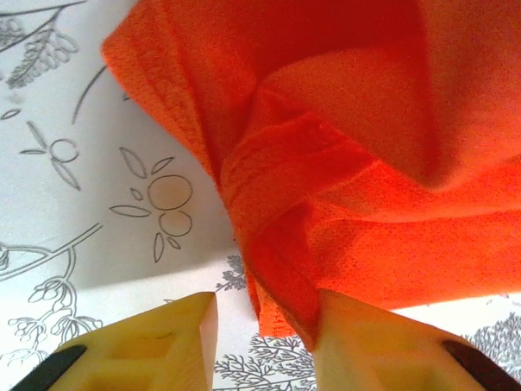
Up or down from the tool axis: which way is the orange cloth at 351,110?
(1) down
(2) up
(2) up
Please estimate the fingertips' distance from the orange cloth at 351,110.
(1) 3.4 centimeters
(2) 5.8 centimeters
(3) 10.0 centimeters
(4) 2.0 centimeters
(2) 5.8 centimeters
